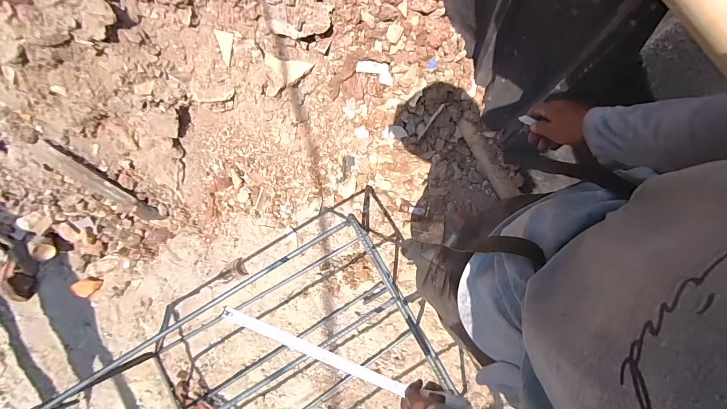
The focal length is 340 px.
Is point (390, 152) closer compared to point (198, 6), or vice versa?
point (198, 6)

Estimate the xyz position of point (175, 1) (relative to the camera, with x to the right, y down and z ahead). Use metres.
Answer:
(-0.469, -0.508, 0.856)

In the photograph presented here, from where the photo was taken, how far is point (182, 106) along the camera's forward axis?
3.489 ft

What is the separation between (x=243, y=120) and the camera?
44.17 inches

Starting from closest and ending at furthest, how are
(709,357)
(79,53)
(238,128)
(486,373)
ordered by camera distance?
1. (709,357)
2. (486,373)
3. (79,53)
4. (238,128)

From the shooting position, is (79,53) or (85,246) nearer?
(79,53)

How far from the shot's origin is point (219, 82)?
1.024m

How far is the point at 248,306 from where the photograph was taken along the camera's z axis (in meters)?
1.190

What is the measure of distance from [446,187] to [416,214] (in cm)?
15.4

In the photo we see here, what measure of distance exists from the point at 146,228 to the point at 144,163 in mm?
238

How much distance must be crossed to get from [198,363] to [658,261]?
1.292 metres

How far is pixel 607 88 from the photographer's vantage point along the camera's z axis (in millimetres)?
626

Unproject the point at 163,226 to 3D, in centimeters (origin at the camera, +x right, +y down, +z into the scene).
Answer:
(-70.7, 7.7, 121.3)

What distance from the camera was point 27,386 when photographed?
1124 millimetres

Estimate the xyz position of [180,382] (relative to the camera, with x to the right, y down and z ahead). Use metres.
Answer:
(-0.604, 0.588, 1.134)

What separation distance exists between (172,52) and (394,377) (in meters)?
1.192

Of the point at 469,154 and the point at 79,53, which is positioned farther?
the point at 469,154

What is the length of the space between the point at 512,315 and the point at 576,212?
13.5 cm

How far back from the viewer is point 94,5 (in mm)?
802

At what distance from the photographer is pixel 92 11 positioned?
0.806 meters

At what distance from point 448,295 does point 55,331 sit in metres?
1.348

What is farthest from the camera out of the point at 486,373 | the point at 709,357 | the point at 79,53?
the point at 79,53

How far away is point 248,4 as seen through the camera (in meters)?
0.883
